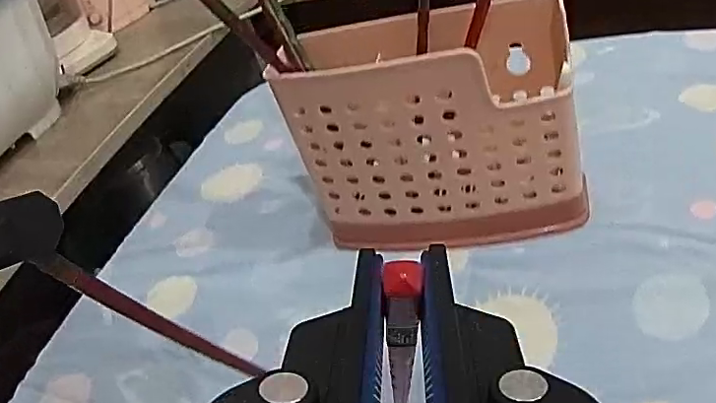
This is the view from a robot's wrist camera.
Find the distance between the pink perforated utensil holder near (457, 143) and the camera.
The depth is 371 millimeters.
In the real world, how wide is the pink perforated utensil holder near (457, 143)?
Approximately 179 millimeters.
